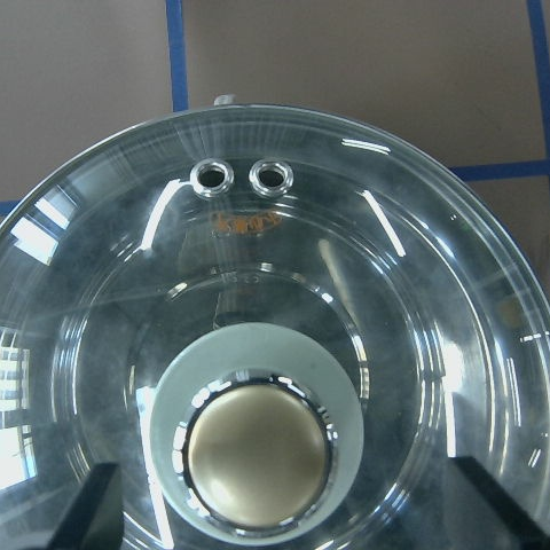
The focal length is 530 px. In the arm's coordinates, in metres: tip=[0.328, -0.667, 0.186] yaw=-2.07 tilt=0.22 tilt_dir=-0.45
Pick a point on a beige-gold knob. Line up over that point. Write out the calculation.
Beige-gold knob: pixel (257, 452)
Going straight down, the gripper lands at: (279, 470)
Gap right in the picture ≈ -0.008 m
Gap up in the picture ≈ 0.010 m
Picture right, in the arm's axes = (cos(yaw), sin(yaw)) = (cos(-2.07), sin(-2.07)) = (-0.479, -0.878)
Picture up, in the arm's axes = (-sin(yaw), cos(yaw)) = (0.878, -0.479)
Move = gap right * picture right + gap up * picture up = -0.008 * (-0.479, -0.878) + 0.010 * (0.878, -0.479) = (0.013, 0.002) m
New position = tip + move = (0.328, -0.667) + (0.013, 0.002) = (0.341, -0.665) m
Distance to move = sqrt(0.013^2 + 0.002^2) = 0.013 m
Lined up already (within 0.02 m)? 0.013 < 0.02, so yes
